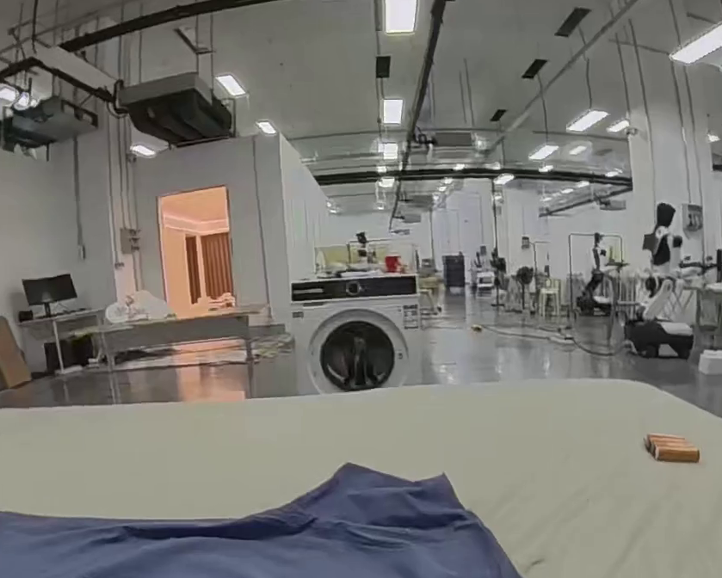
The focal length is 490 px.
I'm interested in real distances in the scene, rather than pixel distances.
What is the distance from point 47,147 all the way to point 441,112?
7171 mm

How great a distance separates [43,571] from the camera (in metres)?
0.404

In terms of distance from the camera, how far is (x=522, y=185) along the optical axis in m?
8.572

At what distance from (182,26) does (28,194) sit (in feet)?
12.076

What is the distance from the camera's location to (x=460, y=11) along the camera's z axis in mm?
7518

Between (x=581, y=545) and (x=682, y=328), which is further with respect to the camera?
(x=682, y=328)

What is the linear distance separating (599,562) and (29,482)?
0.873 m

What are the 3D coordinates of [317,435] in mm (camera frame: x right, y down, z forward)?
(-81, 268, 868)

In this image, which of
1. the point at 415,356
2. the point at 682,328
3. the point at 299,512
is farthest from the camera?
the point at 682,328

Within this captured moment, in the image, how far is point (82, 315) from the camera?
5939 millimetres

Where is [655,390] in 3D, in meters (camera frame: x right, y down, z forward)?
(0.731, 0.210, 1.059)

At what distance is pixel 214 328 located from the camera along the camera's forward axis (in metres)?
2.259

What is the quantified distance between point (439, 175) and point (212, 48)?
14.937 feet

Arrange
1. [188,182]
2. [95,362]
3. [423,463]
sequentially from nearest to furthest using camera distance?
[423,463]
[95,362]
[188,182]

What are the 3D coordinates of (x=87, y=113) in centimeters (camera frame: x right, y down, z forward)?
(-377.4, -274.1, 615.7)

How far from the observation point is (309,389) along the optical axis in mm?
2294

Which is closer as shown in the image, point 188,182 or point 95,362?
point 95,362

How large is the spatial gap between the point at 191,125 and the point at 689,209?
7101 millimetres

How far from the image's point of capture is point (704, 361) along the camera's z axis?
369.7 centimetres

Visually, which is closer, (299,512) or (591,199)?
(299,512)

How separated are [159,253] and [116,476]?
7.191 metres

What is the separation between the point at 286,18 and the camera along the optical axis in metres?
7.589

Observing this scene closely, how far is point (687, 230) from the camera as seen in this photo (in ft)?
20.469
